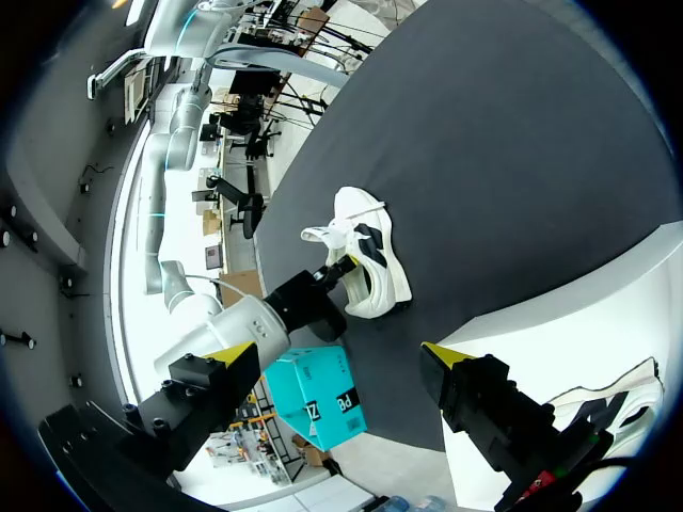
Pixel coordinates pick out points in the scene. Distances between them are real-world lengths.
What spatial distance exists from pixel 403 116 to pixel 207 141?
473.1 cm

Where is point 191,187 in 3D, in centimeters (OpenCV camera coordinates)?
(-264.5, -132.7, 323.8)

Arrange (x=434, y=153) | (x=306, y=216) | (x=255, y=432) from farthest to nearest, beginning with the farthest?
(x=255, y=432), (x=306, y=216), (x=434, y=153)

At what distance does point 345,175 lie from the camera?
21.58 inches

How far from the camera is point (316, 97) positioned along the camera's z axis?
2.02 meters

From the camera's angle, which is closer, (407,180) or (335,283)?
(335,283)

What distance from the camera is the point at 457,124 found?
0.29 meters

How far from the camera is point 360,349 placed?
1.795ft

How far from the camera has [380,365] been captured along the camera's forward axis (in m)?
0.49

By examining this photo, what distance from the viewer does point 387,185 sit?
1.441ft

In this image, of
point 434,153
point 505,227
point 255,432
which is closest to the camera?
point 505,227

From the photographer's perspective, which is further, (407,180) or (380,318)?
(380,318)

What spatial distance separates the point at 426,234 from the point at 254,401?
9.767 ft

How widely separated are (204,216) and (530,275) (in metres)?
3.59

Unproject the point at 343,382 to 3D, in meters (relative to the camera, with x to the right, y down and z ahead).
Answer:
(0.009, 0.335, 0.562)

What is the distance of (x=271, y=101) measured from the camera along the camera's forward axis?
1.09 meters

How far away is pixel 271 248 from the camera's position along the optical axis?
1.03 metres

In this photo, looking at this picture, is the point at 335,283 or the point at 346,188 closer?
the point at 335,283

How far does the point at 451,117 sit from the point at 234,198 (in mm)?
2708

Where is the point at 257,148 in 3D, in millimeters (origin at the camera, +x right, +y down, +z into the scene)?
(-1322, -1818, 3143)

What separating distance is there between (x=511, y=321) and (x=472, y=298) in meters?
0.13

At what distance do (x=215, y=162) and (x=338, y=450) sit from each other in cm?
526.8

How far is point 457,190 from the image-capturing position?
1.045ft
